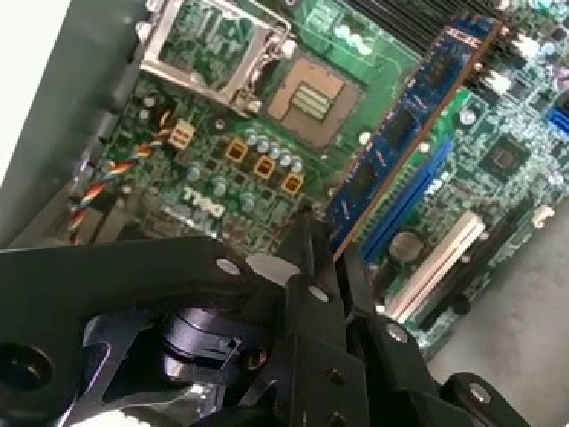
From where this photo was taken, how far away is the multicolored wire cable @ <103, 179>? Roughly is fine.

14 in

